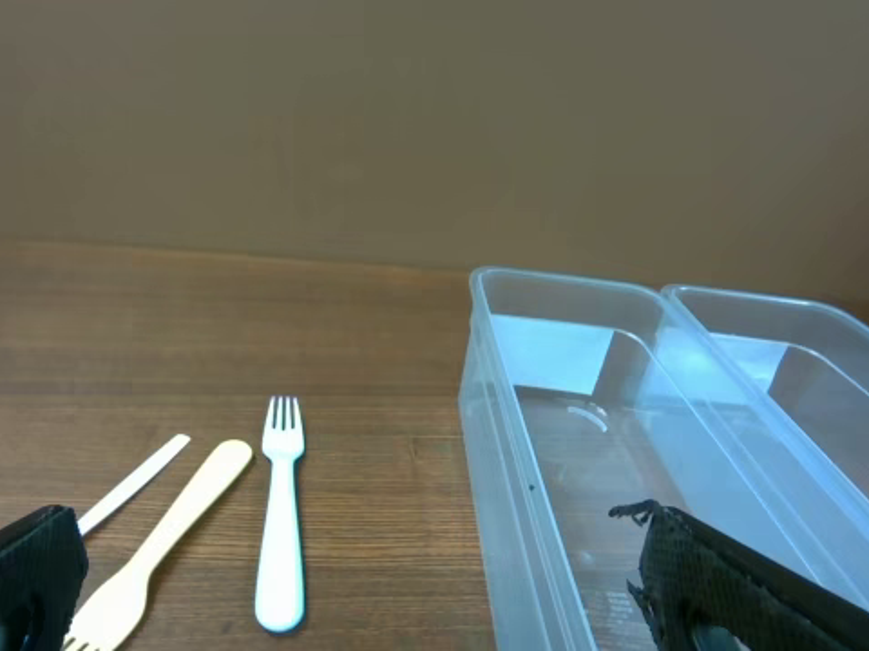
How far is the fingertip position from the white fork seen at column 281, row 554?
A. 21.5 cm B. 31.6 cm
A
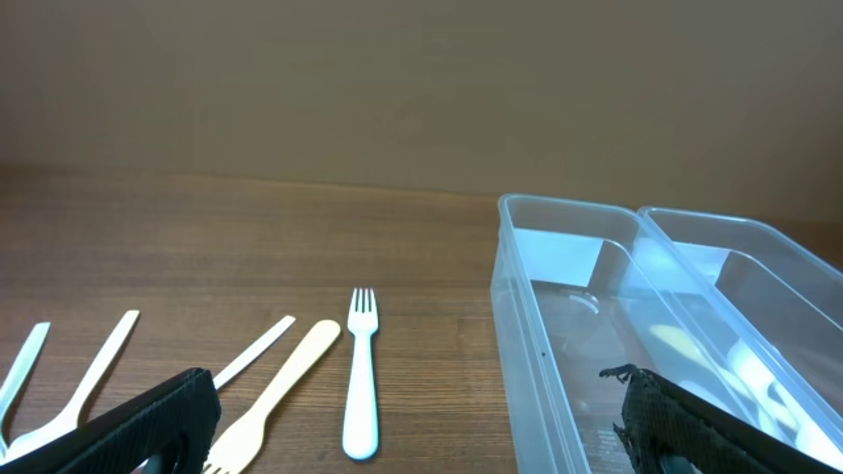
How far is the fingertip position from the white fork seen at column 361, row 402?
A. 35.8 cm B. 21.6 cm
B
